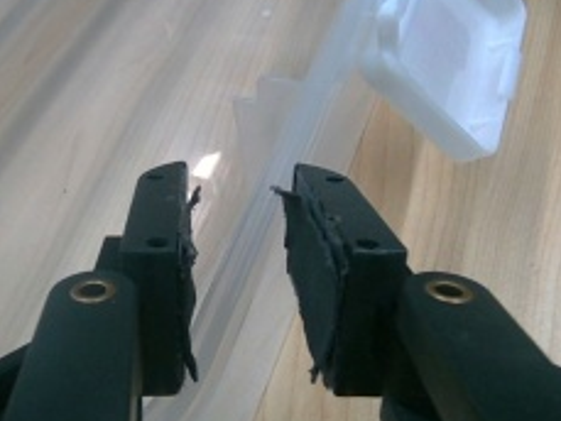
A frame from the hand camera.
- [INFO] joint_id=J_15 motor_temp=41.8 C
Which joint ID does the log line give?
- The log line gives the joint ID as J_15.
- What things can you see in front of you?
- I can see two gripper fingers, a clear plastic sheet or container, a translucent plastic box and a wood-grain surface.
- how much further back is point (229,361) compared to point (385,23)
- 4.8 cm
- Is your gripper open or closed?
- It is open.
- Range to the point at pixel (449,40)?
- 16.3 cm
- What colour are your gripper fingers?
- My gripper fingers are black.
